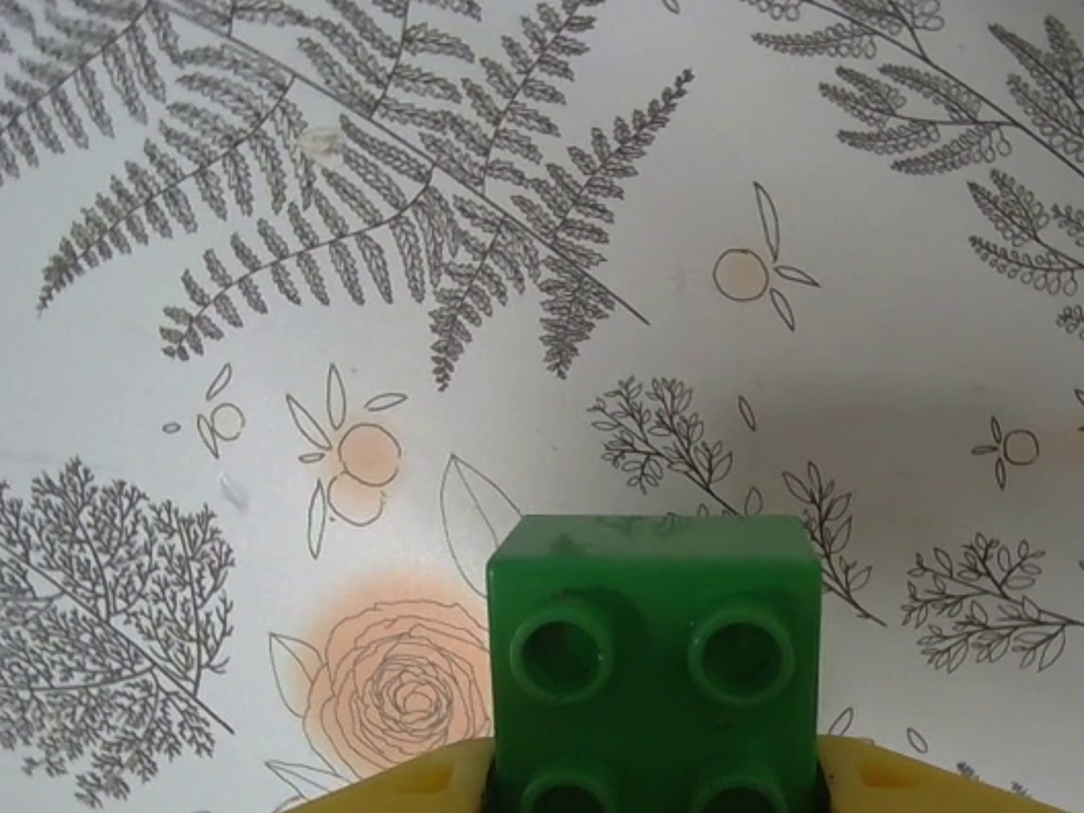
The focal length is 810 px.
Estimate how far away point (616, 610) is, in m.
0.077
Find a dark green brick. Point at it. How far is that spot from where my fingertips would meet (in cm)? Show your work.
Where the fingertips would meet: pixel (653, 778), depth ≈ 9.3 cm
Dark green brick: pixel (653, 639), depth ≈ 7.7 cm
Forward = object depth − fingertip depth = 7.7 − 9.3 = -1.6 cm
Right of the fingertips ≈ 0.0 cm
Down from the fingertips ≈ -2.0 cm
Straight-line distance = √(forward² + right² + down²) = √((-1.6)² + 0.0² + (-2.0)²) = 2.6 cm
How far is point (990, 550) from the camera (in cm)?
13.1
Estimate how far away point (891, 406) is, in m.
0.127
